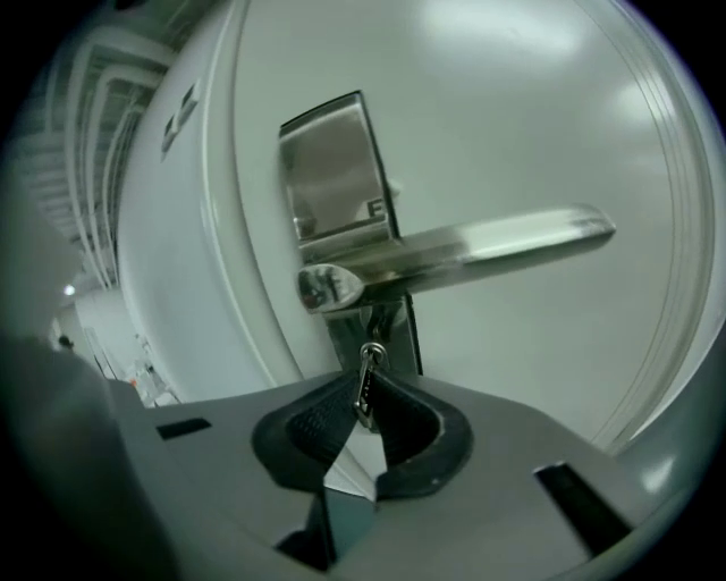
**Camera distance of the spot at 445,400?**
The depth is 6.3 cm.

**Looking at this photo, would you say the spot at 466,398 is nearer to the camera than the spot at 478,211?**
yes

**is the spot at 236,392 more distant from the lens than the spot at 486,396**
yes

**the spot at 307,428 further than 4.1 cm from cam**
yes

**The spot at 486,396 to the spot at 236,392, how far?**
Somewhere around 48.4 cm.

